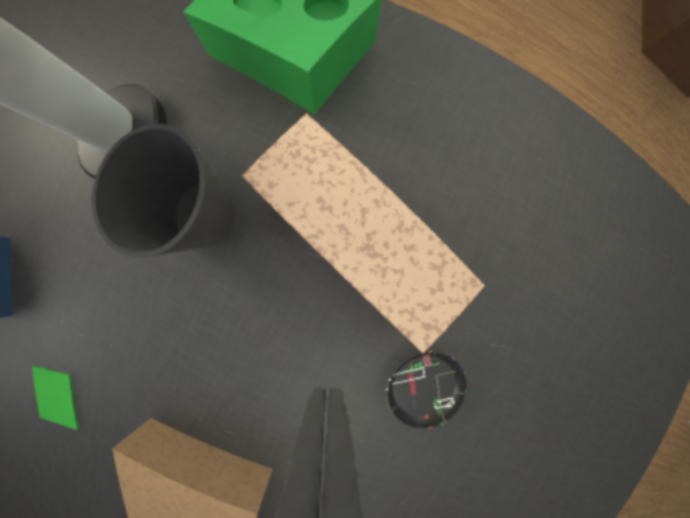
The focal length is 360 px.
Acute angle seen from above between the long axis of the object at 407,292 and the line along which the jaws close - 43 deg
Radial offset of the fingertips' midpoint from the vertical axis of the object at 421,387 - 4 in
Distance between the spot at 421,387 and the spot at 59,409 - 14 in
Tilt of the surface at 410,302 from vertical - 90 deg
